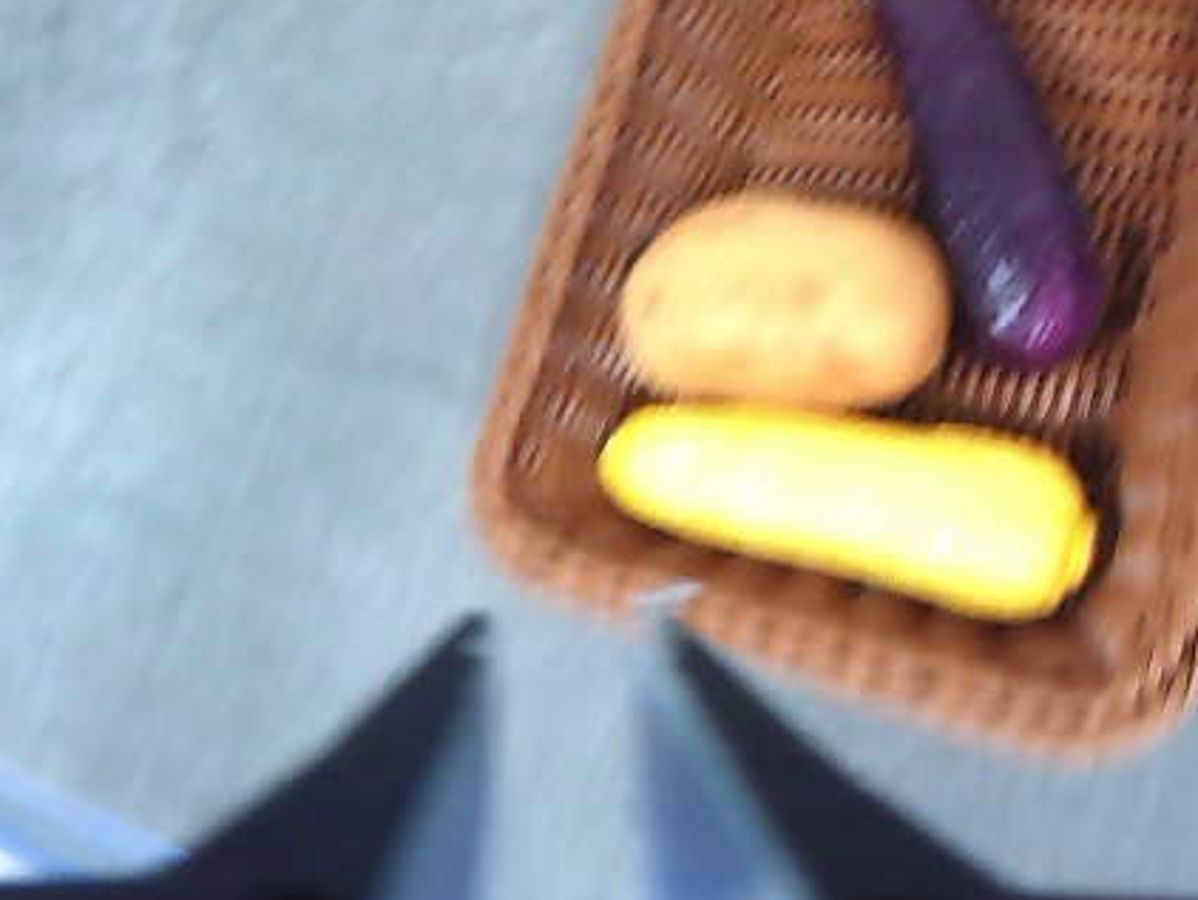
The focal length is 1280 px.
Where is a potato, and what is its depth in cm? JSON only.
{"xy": [776, 296], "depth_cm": 33.2}
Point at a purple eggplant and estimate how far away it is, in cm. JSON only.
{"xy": [1003, 208], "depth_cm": 33.4}
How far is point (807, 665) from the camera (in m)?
0.311
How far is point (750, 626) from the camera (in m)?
0.319
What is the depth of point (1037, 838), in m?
0.342
